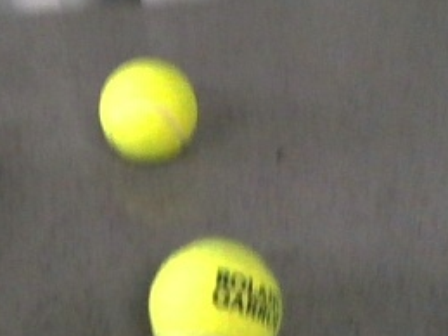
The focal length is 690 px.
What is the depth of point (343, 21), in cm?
60.3
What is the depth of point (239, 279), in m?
0.331
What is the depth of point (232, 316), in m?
0.325
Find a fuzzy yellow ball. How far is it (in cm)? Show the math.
Pixel: (147, 99)
Opposite edges: (147, 58), (147, 161)
Size in pixels = 161 - 58 = 103 px
Real size ≈ 7.0 cm
Distance = focal length × real size / size in pixels = 690 × 7.0 / 103 = 46.9 cm
